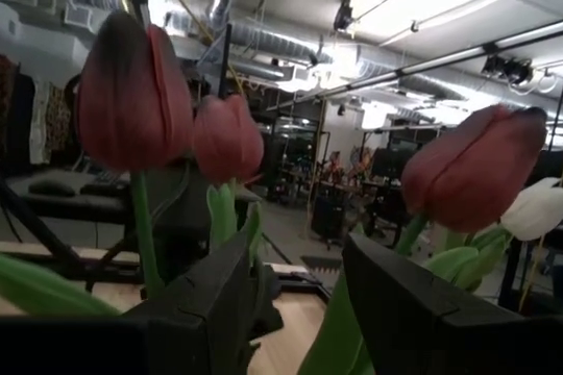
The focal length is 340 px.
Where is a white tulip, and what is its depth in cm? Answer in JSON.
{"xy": [541, 206], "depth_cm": 23.8}
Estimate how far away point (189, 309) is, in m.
0.061
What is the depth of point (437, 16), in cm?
371.3
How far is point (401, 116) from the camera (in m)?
5.406
